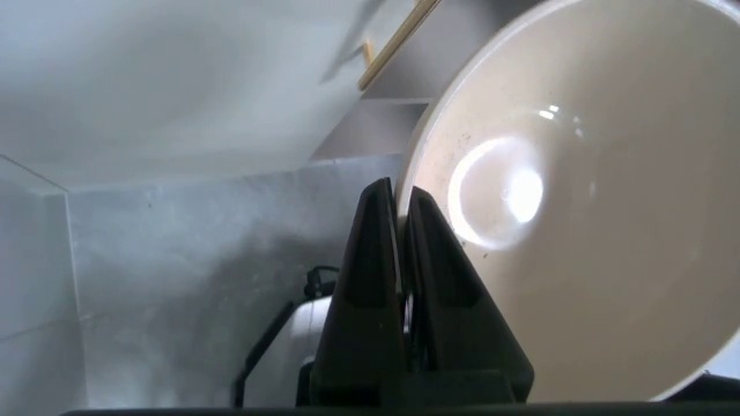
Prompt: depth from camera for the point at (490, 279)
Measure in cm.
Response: 18.1 cm.

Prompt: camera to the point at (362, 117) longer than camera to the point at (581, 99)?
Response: Yep.

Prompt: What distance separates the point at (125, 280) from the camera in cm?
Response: 74.1 cm.

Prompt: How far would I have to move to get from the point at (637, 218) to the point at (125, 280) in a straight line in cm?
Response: 84.5 cm.

